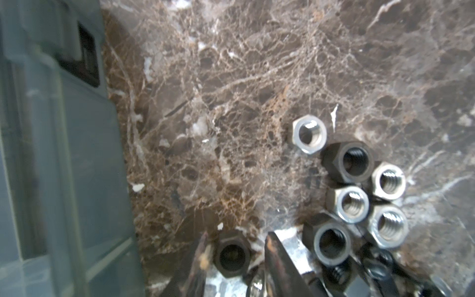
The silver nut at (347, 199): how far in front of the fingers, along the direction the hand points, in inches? 0.8 in.
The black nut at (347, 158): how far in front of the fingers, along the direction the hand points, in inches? 1.2 in.
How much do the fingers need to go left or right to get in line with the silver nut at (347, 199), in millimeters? Right 74 mm.
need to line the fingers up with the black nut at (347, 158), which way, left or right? Right.
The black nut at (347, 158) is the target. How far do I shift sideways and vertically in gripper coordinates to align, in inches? Right 2.8 in; up 1.3 in.
